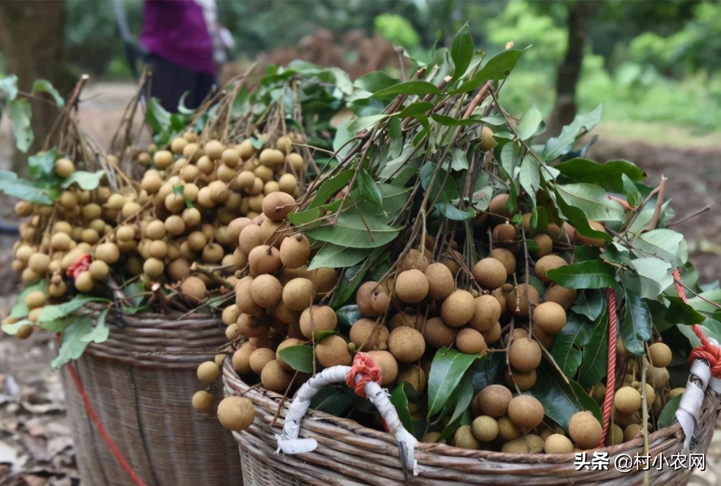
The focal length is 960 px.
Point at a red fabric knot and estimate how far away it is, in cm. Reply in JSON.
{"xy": [362, 373], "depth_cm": 70.8}
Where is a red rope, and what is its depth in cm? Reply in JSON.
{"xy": [610, 365], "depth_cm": 77.6}
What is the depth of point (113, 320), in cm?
99.6
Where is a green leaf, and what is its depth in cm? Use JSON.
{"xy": [356, 231], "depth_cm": 78.7}
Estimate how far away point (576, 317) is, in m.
0.82
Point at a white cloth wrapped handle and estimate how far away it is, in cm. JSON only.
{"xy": [372, 394], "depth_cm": 70.5}
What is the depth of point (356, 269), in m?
0.81
